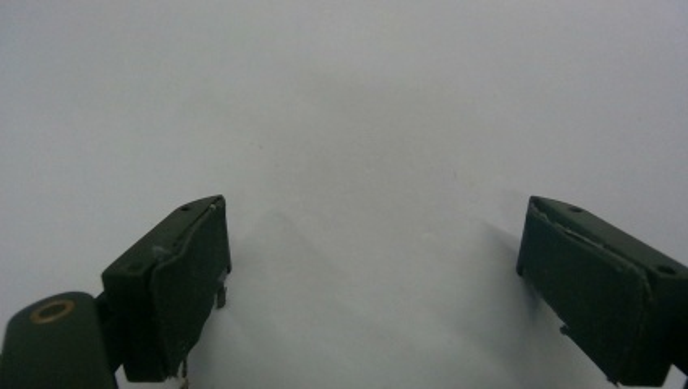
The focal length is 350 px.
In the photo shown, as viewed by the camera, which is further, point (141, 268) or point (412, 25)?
point (412, 25)

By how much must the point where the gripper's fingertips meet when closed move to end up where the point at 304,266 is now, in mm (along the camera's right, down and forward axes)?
(-21, 15, 1)

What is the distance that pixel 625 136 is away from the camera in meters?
0.14

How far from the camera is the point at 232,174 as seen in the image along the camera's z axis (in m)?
0.13

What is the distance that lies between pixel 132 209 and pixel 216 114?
46 mm

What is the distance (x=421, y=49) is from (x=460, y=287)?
0.327ft

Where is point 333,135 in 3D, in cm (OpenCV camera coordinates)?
(-0.3, -2.3, 13.6)

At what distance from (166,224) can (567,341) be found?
0.11 meters

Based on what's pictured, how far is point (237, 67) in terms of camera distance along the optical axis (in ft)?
0.48

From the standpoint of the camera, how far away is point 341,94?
0.14 m

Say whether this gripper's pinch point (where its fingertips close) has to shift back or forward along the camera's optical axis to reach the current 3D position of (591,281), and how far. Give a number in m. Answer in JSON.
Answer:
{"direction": "back", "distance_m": 0.046}

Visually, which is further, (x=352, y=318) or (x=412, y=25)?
(x=412, y=25)

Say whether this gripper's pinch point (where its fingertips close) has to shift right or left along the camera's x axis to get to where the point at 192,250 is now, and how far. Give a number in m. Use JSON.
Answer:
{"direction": "left", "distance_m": 0.041}

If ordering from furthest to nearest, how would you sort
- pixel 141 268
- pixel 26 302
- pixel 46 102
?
pixel 46 102 → pixel 26 302 → pixel 141 268

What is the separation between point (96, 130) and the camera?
0.440 feet

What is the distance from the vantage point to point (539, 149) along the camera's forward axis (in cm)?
13.4

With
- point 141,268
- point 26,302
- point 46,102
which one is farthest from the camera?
point 46,102

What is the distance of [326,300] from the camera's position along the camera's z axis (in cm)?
10.8

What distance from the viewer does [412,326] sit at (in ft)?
0.35

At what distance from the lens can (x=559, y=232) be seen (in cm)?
7.6

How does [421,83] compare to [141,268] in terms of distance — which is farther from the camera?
[421,83]

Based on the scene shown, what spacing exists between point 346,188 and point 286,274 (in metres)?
0.04

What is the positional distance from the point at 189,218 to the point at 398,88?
9.7 centimetres

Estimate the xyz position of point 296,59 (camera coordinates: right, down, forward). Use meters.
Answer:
(-0.019, -0.057, 0.148)

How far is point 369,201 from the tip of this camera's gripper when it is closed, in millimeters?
13

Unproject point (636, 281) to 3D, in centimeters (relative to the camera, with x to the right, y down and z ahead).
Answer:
(4.8, 1.4, 5.7)
